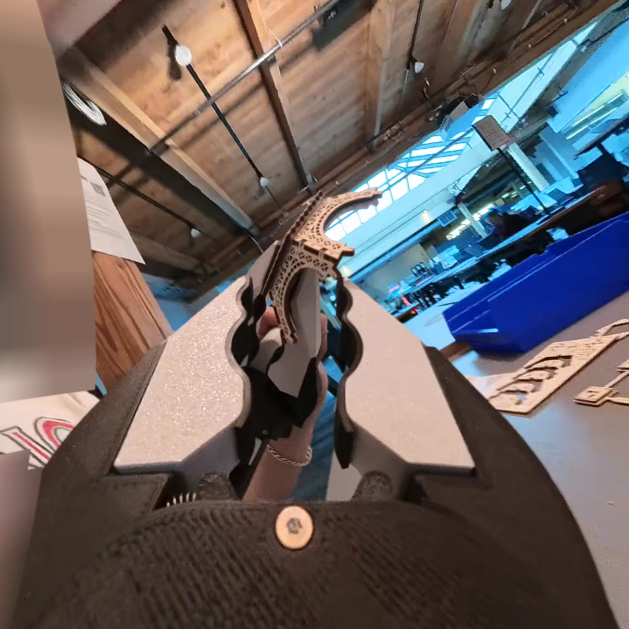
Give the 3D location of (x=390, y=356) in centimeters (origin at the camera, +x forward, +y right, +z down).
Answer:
(9.0, 2.1, 1.2)

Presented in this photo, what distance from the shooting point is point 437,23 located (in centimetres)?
391.3

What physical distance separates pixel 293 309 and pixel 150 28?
121.26 inches

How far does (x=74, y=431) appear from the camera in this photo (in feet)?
0.216

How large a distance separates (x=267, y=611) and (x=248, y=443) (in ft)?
0.119

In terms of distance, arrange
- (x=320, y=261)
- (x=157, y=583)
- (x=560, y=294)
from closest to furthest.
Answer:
1. (x=157, y=583)
2. (x=320, y=261)
3. (x=560, y=294)

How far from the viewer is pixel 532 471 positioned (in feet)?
0.214

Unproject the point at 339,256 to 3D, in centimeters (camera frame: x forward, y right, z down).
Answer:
(12.6, 0.9, -2.3)

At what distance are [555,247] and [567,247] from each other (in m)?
0.028

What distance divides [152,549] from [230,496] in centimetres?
1.4

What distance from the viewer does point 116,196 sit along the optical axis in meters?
3.278

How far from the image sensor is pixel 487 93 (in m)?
5.094

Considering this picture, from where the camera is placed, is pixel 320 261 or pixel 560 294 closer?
pixel 320 261

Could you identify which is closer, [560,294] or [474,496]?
[474,496]

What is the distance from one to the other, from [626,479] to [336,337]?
6.353 feet

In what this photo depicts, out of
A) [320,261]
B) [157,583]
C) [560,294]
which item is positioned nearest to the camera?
[157,583]

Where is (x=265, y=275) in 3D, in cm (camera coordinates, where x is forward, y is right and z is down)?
(17.4, -2.8, -2.2)

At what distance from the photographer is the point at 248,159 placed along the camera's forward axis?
154.75 inches

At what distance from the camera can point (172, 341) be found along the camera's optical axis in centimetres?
9.1

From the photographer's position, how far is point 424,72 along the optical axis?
4655 millimetres

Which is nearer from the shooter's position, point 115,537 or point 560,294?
point 115,537

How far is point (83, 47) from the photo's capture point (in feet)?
6.574

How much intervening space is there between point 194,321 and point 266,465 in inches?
11.02
